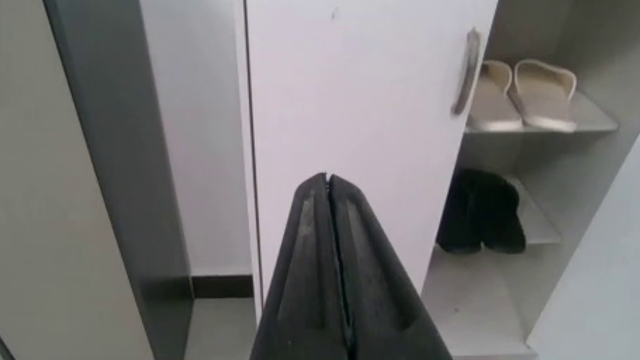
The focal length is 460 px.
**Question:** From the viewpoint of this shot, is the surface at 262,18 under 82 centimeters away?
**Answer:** Yep.

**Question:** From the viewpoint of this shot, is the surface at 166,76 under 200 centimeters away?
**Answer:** Yep.

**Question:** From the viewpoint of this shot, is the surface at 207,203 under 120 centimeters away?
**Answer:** Yep.

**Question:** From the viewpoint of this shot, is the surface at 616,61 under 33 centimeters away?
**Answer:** Nope.

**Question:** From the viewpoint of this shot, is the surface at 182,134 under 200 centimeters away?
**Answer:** Yep.

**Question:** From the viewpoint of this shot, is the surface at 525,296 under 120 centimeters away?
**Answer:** Yep.

